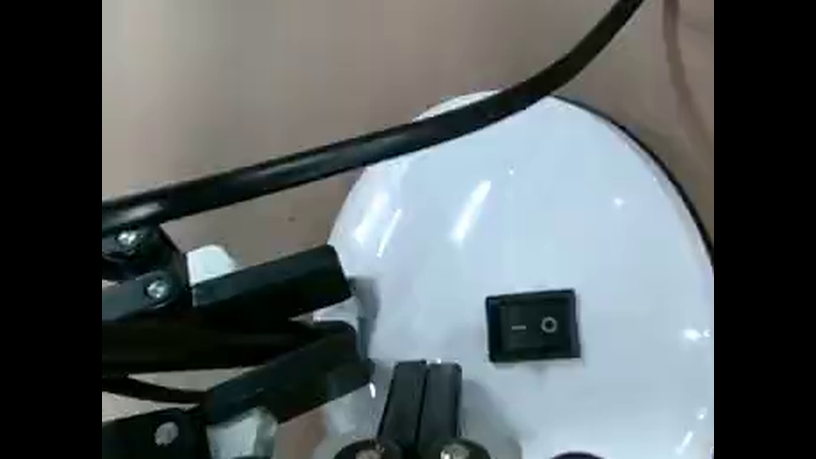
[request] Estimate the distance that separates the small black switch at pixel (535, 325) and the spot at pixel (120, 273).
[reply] 108 mm
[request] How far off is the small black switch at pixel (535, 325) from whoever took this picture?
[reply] 174 mm
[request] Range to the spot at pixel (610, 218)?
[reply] 163 mm
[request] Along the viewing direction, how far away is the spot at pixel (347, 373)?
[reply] 186 mm
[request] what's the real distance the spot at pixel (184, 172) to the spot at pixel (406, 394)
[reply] 237 mm
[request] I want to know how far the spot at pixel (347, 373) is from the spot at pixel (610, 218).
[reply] 79 mm
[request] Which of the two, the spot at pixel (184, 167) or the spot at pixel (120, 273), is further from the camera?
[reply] the spot at pixel (184, 167)
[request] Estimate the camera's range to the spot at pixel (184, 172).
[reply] 343 mm
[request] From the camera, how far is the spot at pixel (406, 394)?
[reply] 140 mm
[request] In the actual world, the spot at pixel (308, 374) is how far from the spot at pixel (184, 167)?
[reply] 197 mm
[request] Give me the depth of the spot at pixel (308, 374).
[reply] 177 mm
